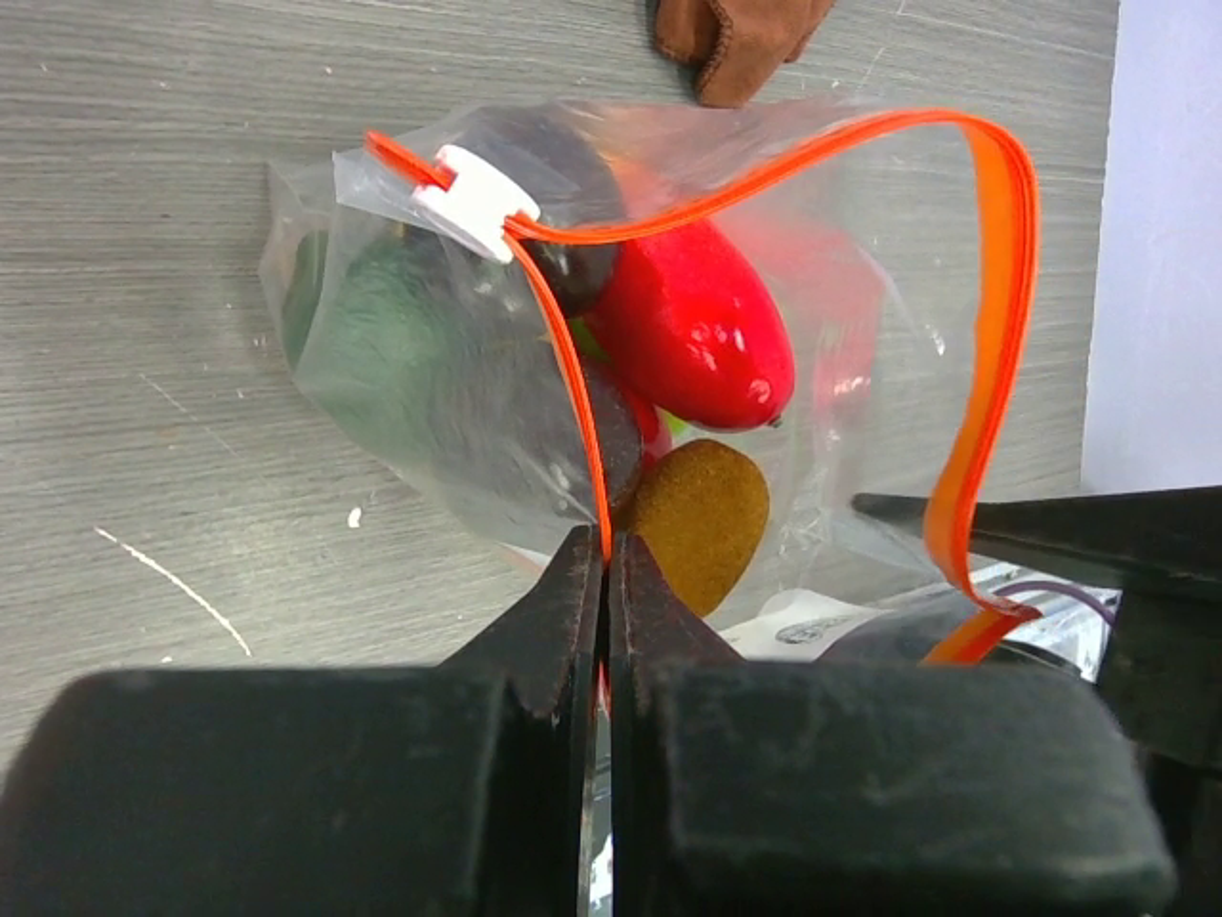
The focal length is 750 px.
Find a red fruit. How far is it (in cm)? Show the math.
Pixel: (684, 319)
Opposite edges: (627, 381), (764, 287)
Span in pixels = √((764 − 627)² + (381 − 287)²) = 166 px
Physical span ≈ 5.5 cm
Depth = focal length × physical span / span in pixels = 750 × 5.5 / 166 = 24.8 cm
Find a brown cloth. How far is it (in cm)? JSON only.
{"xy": [736, 39], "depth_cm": 35.1}
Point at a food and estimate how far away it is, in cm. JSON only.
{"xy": [697, 511], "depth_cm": 24.7}
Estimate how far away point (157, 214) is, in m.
0.282
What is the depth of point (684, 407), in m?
0.250
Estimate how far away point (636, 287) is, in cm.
23.5
